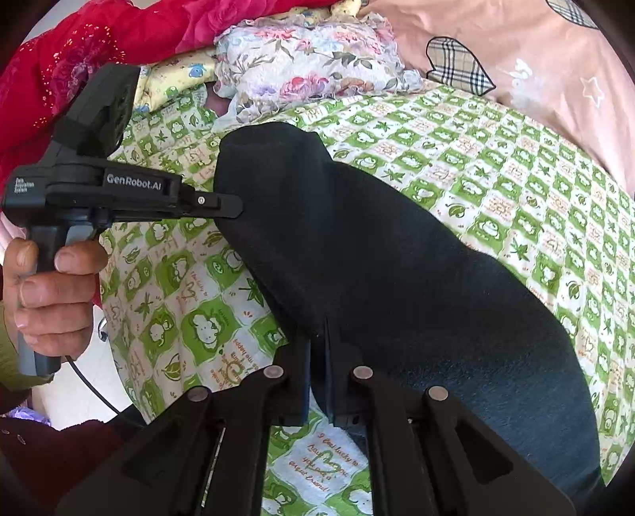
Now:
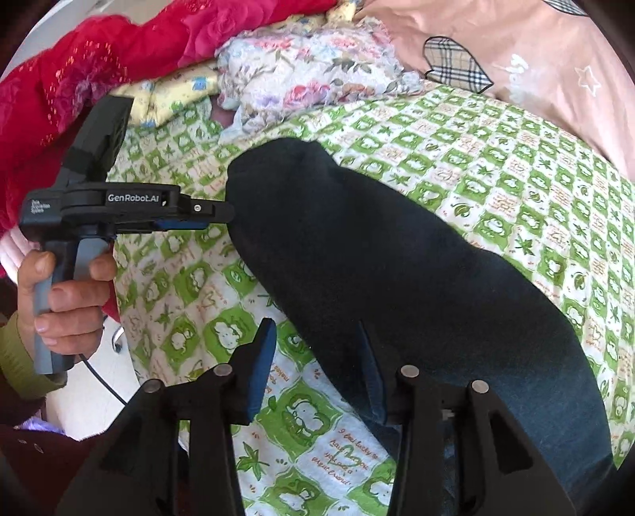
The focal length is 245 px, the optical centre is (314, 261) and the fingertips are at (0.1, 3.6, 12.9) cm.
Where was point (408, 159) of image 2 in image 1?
[404, 156]
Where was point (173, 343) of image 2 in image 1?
[151, 334]
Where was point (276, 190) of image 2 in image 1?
[268, 180]
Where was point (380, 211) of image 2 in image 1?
[373, 207]
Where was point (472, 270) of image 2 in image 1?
[466, 273]
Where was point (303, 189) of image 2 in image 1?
[293, 181]
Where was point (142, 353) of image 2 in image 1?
[121, 343]
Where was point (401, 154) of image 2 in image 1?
[397, 151]
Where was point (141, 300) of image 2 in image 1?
[123, 288]
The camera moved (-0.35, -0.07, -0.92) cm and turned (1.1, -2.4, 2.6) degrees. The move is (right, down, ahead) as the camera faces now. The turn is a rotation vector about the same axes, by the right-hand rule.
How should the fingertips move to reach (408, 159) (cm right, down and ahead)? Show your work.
Match in image 1: (404, 156)
Lens distortion: too large to triangulate
Depth by eye ≈ 28.2 cm
Right of the camera ≈ 12.3 cm
Down from the camera ≈ -13.4 cm
From the fingertips = (right, down, depth) − fingertips = (12.3, -13.4, 28.2) − (0.1, 3.6, 12.9) = (12.2, -17.0, 15.3) cm
Between the fingers? no
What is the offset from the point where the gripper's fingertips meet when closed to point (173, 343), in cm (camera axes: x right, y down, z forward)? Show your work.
Match in image 1: (151, 334)
Lens distortion: too large to triangulate
Depth by eye ≈ 18.0 cm
Right of the camera ≈ -12.3 cm
Down from the camera ≈ 7.1 cm
From the fingertips = (right, down, depth) − fingertips = (-12.3, 7.1, 18.0) − (0.1, 3.6, 12.9) = (-12.4, 3.5, 5.1) cm
Between the fingers? no
